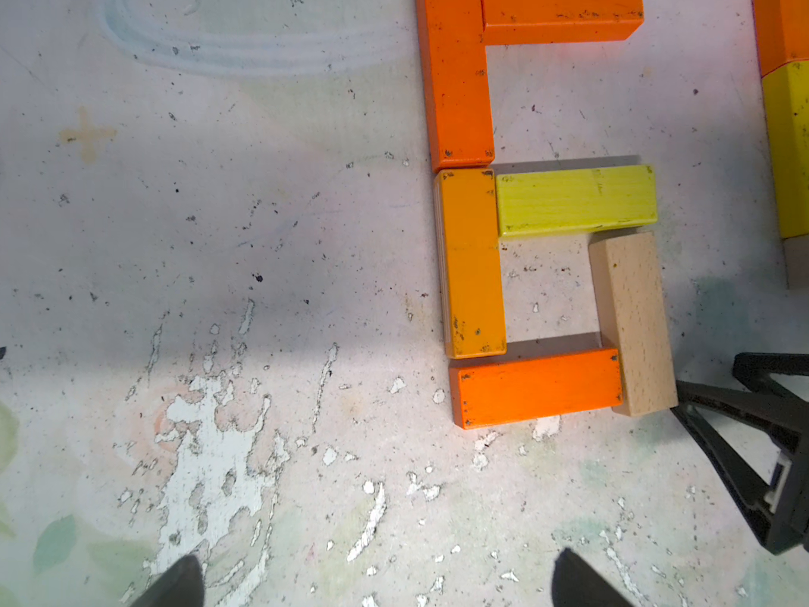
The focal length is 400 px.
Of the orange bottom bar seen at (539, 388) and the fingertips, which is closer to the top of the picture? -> the orange bottom bar seen at (539, 388)
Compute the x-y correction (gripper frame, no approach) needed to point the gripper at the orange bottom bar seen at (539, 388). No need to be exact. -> right by 8 centimetres, down by 3 centimetres
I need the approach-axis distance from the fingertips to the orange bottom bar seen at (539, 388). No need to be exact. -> around 11 centimetres
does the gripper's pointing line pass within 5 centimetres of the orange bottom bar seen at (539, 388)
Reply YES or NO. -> NO
